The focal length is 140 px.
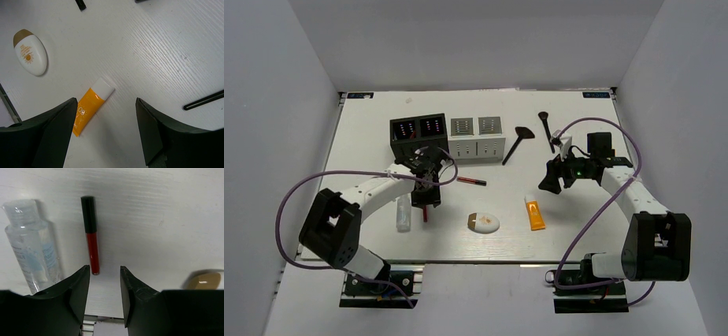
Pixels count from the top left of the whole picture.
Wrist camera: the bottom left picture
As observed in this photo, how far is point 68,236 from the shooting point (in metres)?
0.171

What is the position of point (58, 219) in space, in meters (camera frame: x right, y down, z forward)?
(-0.059, -0.040, 0.159)

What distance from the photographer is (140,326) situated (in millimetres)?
63

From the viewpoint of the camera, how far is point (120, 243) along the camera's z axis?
0.175 metres

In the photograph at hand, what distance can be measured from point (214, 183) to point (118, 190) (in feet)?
0.306

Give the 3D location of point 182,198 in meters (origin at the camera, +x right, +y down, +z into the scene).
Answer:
(0.076, -0.057, 0.141)

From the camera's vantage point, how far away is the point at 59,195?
0.144m

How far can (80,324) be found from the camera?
10.7 centimetres

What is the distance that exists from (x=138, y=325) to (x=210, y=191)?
0.148m

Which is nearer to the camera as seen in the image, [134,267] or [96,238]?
[96,238]

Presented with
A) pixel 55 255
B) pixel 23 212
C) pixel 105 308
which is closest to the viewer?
pixel 23 212

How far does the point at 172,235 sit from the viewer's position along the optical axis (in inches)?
6.50

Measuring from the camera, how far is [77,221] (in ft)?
0.525

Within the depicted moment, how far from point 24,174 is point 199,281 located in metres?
0.241

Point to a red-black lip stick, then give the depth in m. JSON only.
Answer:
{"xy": [91, 234], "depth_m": 0.156}

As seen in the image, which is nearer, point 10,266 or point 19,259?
point 19,259

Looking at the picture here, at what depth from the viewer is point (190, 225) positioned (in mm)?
157

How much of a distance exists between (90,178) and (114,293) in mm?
172
